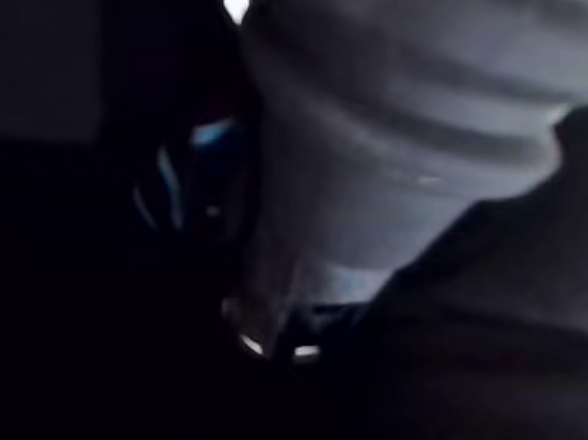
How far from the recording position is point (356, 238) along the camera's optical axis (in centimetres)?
7.2

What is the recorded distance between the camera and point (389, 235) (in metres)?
0.070

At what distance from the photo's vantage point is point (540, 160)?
59 millimetres

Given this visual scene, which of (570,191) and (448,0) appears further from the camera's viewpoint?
(570,191)

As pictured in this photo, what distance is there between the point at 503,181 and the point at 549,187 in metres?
0.028

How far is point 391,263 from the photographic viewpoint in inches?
3.01

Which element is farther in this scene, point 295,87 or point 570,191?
point 570,191

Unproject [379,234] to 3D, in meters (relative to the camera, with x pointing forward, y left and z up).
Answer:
(0.070, -0.012, -0.002)

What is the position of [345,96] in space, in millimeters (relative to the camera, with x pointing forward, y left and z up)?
(57, -6, 15)

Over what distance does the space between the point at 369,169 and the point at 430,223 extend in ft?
0.044

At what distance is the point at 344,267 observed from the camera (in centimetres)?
7.8

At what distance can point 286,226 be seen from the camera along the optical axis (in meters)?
0.075

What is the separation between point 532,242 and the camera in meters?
0.083

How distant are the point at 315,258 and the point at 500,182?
30 mm

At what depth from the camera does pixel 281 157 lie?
0.066m

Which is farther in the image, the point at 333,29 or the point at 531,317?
the point at 531,317

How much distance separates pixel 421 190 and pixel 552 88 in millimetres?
18

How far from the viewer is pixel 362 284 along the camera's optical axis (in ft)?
0.263

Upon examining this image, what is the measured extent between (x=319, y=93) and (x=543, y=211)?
4.8 centimetres

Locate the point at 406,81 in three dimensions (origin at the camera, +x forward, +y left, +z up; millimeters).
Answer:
(54, -13, 16)
